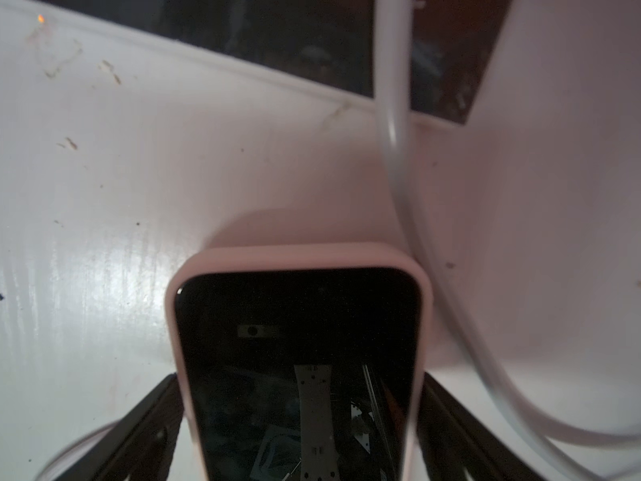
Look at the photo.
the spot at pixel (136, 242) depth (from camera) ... 8.1 cm
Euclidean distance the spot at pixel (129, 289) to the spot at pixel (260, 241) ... 4.8 cm
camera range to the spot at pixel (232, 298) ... 7.3 cm
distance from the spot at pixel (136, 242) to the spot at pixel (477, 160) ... 10.7 cm
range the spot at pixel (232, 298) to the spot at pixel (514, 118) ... 9.2 cm
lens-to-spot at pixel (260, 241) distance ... 8.5 cm
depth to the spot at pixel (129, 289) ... 8.5 cm
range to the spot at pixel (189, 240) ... 8.3 cm
